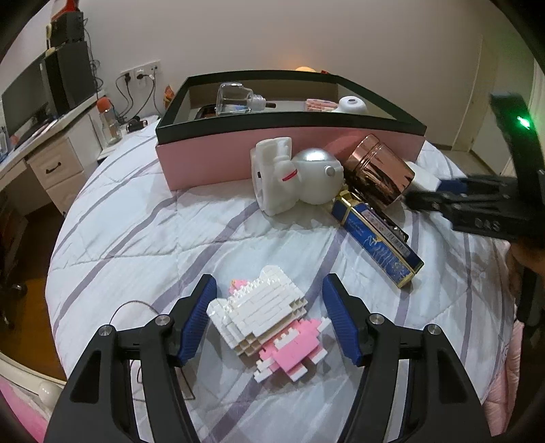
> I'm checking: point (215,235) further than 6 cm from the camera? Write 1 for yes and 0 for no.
1
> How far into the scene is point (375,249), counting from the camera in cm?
12.4 cm
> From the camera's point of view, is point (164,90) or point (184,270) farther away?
Point (164,90)
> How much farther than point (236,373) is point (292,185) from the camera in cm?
4.7 cm
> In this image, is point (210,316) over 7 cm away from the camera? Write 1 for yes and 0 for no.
1
